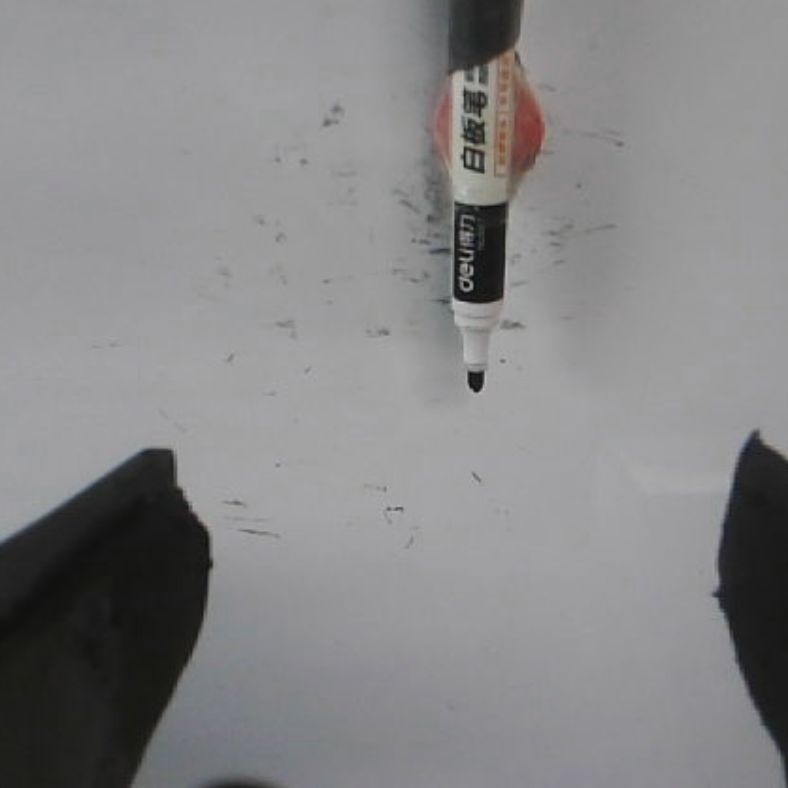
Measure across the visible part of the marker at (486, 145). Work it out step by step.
Real size ≈ 2.8 cm
Edges: (436, 145), (540, 145)
Size in the image = 540 - 436 = 104 px
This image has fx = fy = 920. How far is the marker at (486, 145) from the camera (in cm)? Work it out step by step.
Distance = focal length × real size / size in the image = 920 × 2.8 / 104 = 24.8 cm
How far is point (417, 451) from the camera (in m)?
0.299
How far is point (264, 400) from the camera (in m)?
0.291
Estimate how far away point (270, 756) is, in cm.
35.1
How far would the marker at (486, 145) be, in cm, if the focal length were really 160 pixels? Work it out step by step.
Distance = focal length × real size / size in the image = 160 × 2.8 / 104 = 4.3 cm
